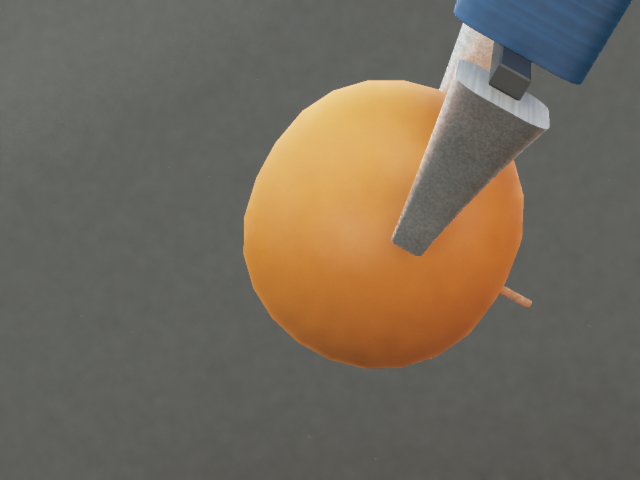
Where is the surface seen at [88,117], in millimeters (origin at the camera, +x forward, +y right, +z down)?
(978, -142, -75)

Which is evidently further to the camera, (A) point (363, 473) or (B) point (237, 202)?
(B) point (237, 202)

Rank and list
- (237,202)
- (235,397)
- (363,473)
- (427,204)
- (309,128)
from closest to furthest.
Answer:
(427,204), (309,128), (363,473), (235,397), (237,202)

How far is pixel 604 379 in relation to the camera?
24.01 inches

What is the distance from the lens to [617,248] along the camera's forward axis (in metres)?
0.746

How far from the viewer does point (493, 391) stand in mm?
601

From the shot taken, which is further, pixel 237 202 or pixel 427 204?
pixel 237 202

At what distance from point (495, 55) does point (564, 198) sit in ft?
1.392

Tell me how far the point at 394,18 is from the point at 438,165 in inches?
33.94

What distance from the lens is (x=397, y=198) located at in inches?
16.28

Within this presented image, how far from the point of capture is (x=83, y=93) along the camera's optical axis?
3.391ft

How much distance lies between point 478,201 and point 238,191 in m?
0.423

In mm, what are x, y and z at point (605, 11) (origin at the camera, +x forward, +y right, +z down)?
(392, 70, -56)

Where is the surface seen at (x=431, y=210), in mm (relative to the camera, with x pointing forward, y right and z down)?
(400, 28, -7)

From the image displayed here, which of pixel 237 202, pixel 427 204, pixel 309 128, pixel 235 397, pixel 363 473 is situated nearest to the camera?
pixel 427 204

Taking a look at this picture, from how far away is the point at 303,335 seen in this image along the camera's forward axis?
0.438m

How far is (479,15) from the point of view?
39.7cm

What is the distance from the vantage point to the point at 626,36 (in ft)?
3.824

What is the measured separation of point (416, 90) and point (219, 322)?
0.829 feet

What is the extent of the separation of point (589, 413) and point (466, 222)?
18.8 centimetres

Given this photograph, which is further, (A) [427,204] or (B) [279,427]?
(B) [279,427]

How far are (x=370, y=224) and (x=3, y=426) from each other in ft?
0.730

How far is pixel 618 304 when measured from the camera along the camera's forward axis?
68.1 centimetres
